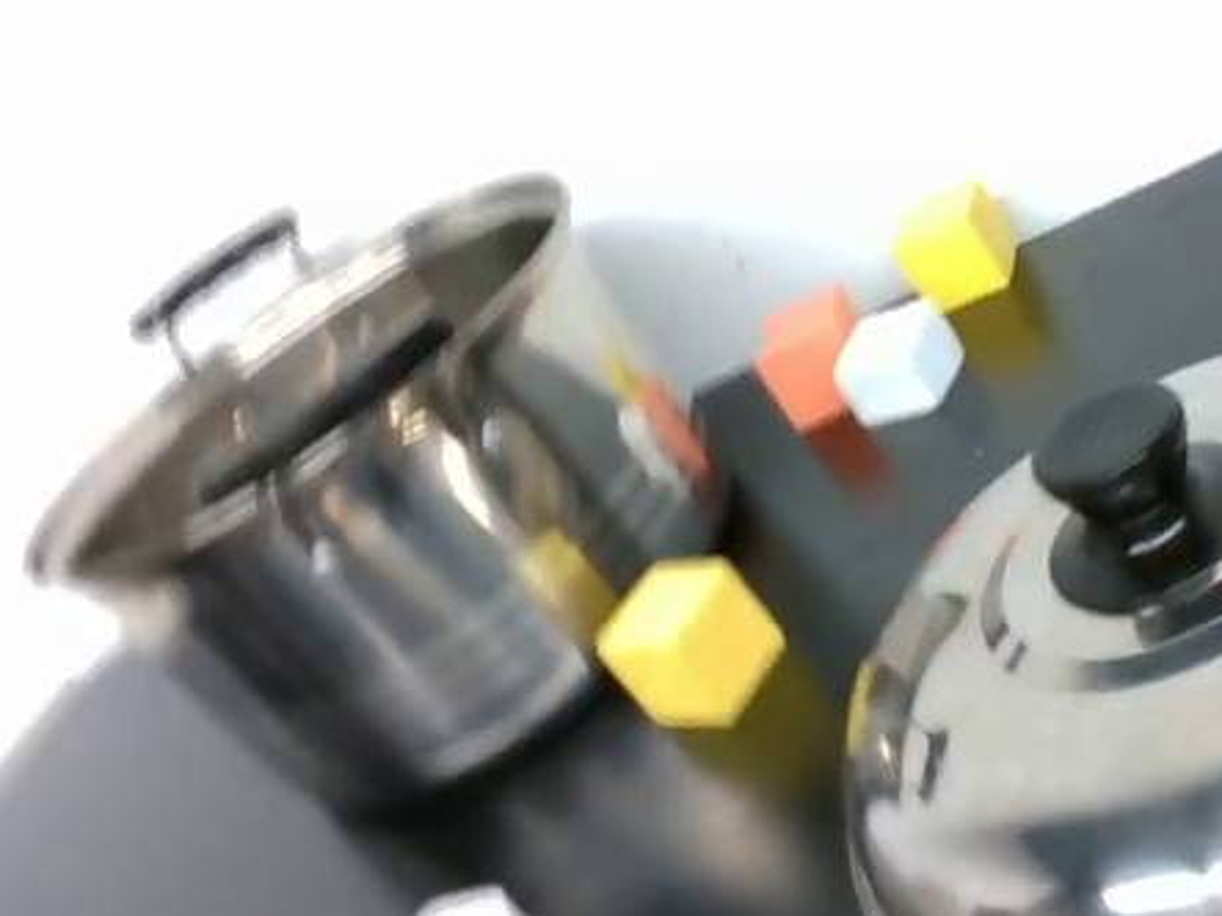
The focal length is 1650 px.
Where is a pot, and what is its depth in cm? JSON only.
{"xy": [390, 500], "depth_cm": 48.5}
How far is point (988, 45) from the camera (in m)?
0.619
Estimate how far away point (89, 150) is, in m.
0.715
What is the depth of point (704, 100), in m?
0.653
